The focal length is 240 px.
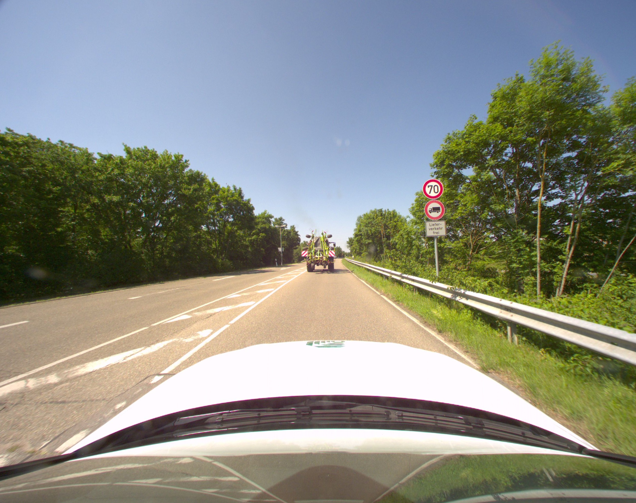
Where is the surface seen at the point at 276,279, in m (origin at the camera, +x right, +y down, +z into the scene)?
(-2.83, 1.76, 14.64)

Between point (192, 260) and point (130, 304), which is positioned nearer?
point (130, 304)

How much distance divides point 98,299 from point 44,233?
28.6 feet

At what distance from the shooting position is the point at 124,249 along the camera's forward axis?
57.5 feet

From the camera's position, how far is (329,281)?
41.8ft

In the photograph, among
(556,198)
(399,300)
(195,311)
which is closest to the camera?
(195,311)

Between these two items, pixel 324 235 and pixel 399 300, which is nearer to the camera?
pixel 399 300

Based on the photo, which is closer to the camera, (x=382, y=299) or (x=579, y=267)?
(x=382, y=299)

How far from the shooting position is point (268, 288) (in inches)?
416

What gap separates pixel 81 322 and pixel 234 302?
350 cm

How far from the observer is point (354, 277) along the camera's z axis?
14.9 metres

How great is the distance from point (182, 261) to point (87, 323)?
63.4ft

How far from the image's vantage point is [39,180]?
12.8 meters

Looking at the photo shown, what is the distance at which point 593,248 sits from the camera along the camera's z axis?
33.2 ft

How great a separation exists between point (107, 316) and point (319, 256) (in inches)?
518

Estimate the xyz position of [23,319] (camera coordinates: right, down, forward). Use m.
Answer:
(-7.69, 1.75, 6.11)

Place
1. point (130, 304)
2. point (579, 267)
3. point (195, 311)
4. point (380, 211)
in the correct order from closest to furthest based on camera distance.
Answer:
point (195, 311) → point (130, 304) → point (579, 267) → point (380, 211)

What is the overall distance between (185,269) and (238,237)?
12.6 metres

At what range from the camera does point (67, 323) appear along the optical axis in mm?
5688

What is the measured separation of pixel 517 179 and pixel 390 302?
10.2 m

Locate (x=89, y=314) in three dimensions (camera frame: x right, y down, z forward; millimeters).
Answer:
(-6304, 1726, 6434)

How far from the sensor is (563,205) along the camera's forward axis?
35.0 feet

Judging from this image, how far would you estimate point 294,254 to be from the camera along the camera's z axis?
243 feet
